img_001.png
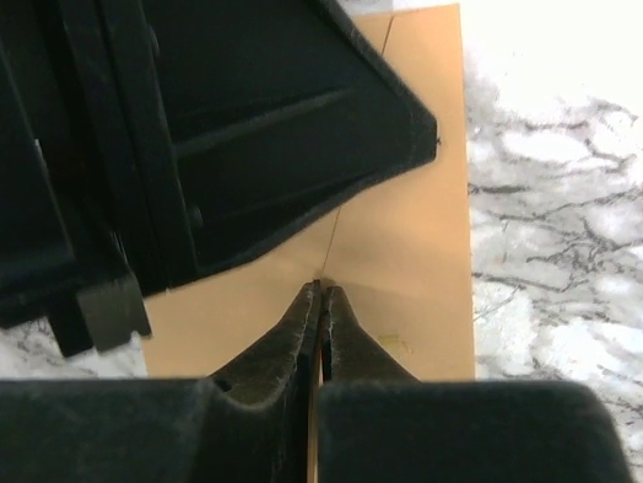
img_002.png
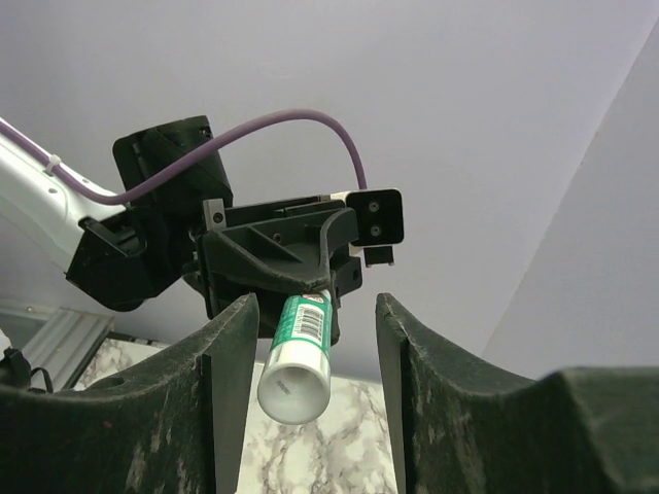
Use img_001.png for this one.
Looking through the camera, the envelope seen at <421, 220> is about 14 centimetres away.
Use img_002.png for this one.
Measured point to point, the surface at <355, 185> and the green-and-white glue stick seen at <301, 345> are 58 centimetres apart.
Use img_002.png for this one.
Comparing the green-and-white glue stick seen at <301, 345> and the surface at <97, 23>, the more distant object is the surface at <97, 23>.
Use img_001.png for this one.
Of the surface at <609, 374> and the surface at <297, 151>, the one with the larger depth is the surface at <609, 374>.
